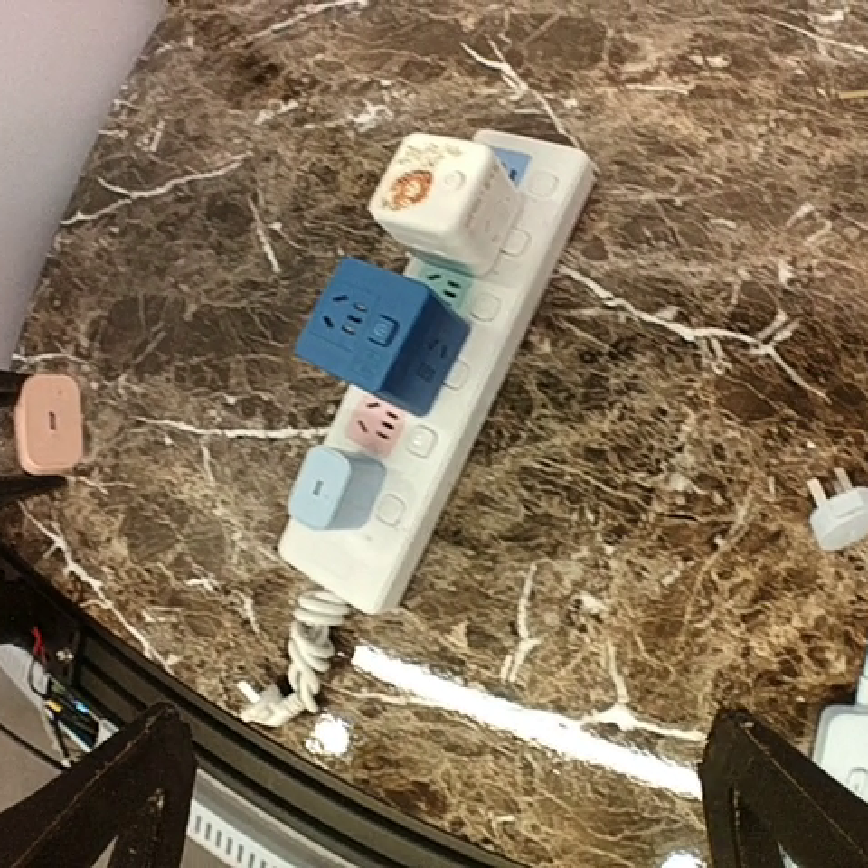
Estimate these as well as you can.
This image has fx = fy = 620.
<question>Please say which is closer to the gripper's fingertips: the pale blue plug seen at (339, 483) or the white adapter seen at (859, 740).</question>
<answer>pale blue plug</answer>
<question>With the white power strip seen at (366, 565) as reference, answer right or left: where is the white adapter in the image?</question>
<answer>right</answer>
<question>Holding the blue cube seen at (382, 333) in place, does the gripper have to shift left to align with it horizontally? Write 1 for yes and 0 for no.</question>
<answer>1</answer>
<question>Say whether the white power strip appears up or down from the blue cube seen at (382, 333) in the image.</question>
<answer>down</answer>
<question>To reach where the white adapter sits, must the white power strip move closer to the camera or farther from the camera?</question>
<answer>closer</answer>
